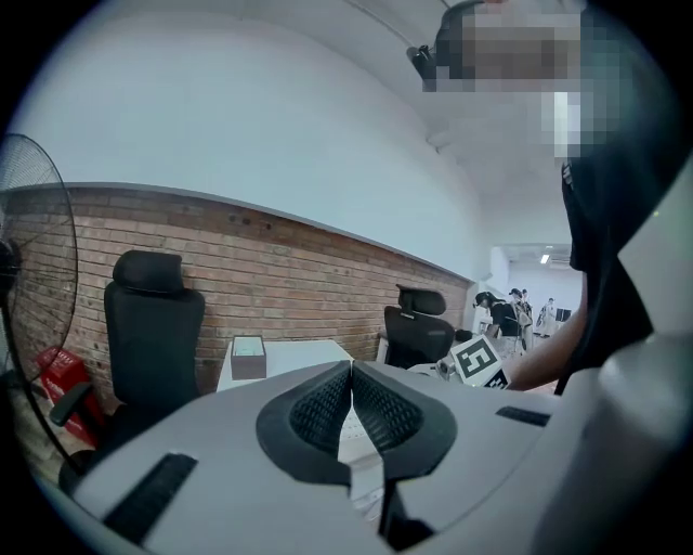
<question>camera to the point at x=239, y=281 distance pls
Roughly is fine.</question>
<answer>That's 76 cm.</answer>
<question>camera to the point at x=440, y=371 distance pls
Roughly is fine.</question>
<answer>That's 24 cm.</answer>
<question>camera to the point at x=463, y=285 distance pls
Roughly is fine.</question>
<answer>That's 235 cm.</answer>
<question>camera to the point at x=415, y=357 distance pls
Roughly is fine.</question>
<answer>That's 94 cm.</answer>
<question>camera to the point at x=381, y=165 distance pls
Roughly is fine.</question>
<answer>That's 106 cm.</answer>
<question>camera to the point at x=463, y=372 distance pls
Roughly is fine.</question>
<answer>That's 20 cm.</answer>
